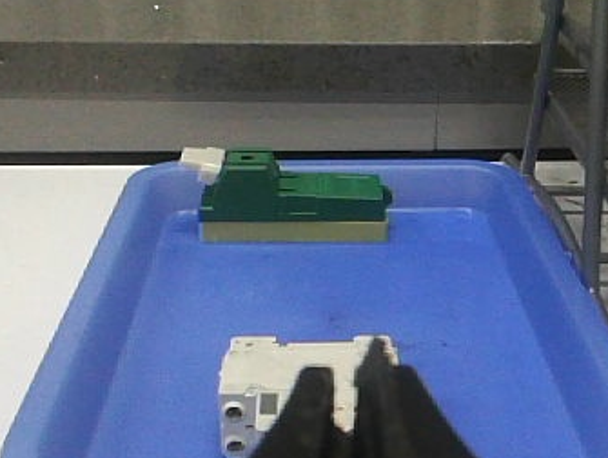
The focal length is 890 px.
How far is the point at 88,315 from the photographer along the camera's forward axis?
0.445 m

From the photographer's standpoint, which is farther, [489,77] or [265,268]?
[489,77]

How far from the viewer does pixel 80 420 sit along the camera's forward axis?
39.6 centimetres

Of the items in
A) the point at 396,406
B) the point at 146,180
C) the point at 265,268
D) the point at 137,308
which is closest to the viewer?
the point at 396,406

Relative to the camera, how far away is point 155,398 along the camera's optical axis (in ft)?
1.386

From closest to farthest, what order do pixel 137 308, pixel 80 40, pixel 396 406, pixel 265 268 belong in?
pixel 396 406 → pixel 137 308 → pixel 265 268 → pixel 80 40

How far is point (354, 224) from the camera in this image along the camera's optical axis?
561mm

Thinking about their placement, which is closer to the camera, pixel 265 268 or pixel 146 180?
pixel 265 268

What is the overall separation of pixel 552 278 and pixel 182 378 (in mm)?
198

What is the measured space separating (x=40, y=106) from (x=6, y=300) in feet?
0.709

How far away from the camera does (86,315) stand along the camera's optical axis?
0.445 m

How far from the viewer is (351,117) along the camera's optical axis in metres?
0.686

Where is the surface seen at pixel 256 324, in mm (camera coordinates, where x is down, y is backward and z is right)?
(51, -480, -25)

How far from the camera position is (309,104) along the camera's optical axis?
2.234 ft

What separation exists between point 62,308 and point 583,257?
288 millimetres

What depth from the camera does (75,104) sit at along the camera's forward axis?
680 mm

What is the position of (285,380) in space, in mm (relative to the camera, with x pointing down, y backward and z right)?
(64, -376, -8)

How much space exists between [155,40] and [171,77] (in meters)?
0.028

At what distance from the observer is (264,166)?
0.554 meters

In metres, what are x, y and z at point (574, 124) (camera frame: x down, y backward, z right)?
(-0.065, -0.544, 0.168)

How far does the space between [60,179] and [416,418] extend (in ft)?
1.968

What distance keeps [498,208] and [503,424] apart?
209mm
